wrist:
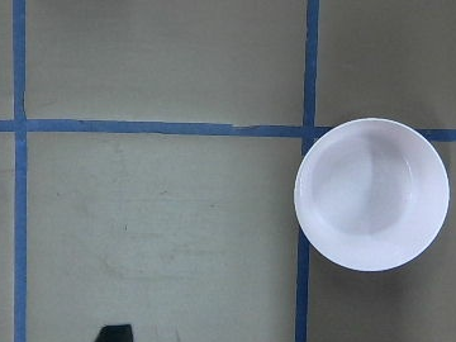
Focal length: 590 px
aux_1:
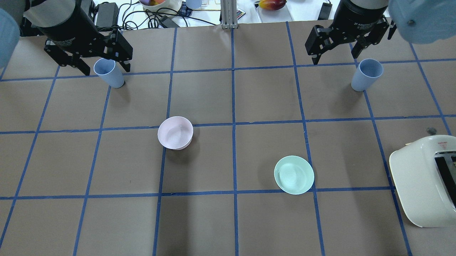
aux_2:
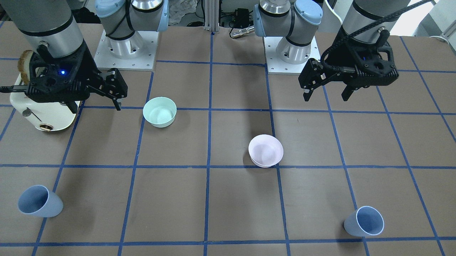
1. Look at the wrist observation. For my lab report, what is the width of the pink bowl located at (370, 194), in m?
0.122
